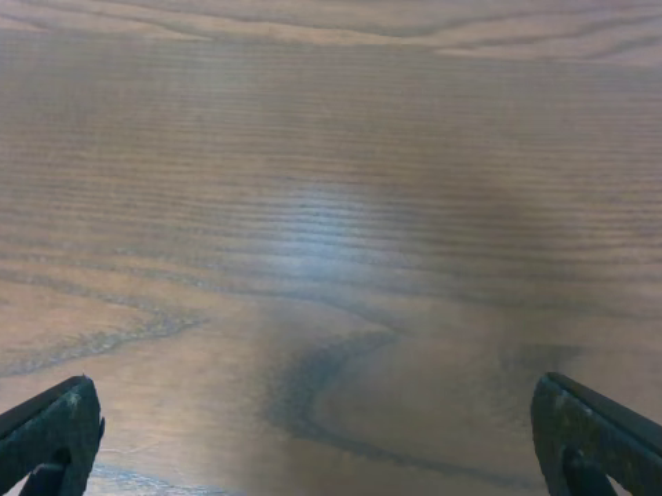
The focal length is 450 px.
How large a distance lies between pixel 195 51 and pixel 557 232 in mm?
225

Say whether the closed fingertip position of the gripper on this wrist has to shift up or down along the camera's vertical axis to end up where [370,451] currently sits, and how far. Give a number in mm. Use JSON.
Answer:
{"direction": "down", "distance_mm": 42}

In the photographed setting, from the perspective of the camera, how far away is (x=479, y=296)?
20.1 cm

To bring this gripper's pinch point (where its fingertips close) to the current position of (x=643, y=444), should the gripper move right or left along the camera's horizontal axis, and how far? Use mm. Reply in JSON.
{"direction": "right", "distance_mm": 51}

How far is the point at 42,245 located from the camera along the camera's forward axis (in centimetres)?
19.9

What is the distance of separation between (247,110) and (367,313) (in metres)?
0.131

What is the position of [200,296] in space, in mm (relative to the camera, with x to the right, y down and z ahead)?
(-57, 21, 192)

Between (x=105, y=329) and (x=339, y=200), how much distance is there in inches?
4.74

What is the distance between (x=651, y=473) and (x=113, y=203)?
21.7 centimetres

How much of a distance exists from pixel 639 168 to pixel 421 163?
0.378ft

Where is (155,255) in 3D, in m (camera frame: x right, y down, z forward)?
(-0.080, 0.003, 0.200)

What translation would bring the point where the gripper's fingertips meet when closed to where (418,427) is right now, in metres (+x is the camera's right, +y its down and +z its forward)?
(0.038, 0.034, 0.078)

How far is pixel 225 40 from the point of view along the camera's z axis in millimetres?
270

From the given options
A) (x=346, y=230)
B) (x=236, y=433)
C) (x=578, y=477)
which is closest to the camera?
(x=578, y=477)

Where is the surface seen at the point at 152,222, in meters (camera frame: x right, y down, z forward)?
(-0.085, -0.012, 0.208)

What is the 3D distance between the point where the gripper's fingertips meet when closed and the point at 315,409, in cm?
8.4

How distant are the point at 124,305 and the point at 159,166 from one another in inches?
2.98

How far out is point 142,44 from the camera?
0.265 m

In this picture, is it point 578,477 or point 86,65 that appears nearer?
point 578,477

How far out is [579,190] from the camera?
0.760 feet

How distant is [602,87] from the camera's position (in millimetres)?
269

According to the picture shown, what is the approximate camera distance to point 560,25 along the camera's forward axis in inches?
11.60

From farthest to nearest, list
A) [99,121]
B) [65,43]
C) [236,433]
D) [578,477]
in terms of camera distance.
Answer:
1. [65,43]
2. [99,121]
3. [236,433]
4. [578,477]

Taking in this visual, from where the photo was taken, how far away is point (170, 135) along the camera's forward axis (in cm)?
23.4

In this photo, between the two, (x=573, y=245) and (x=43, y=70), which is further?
(x=43, y=70)

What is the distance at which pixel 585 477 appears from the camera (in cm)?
8.4
